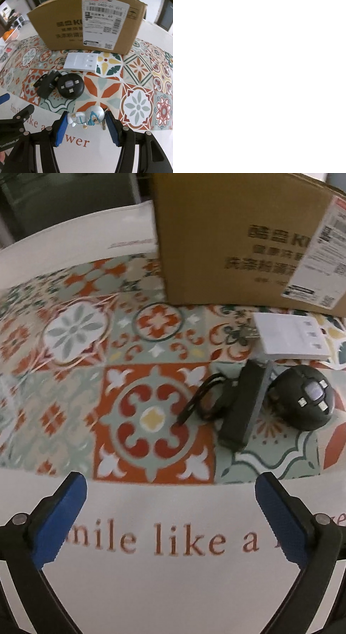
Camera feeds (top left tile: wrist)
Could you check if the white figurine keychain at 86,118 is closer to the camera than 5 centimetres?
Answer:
no
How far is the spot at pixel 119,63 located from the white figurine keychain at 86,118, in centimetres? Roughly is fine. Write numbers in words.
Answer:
sixteen centimetres
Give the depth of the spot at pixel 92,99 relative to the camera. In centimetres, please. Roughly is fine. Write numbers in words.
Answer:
seventeen centimetres
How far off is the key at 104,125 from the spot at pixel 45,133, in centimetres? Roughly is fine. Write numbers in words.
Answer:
twelve centimetres
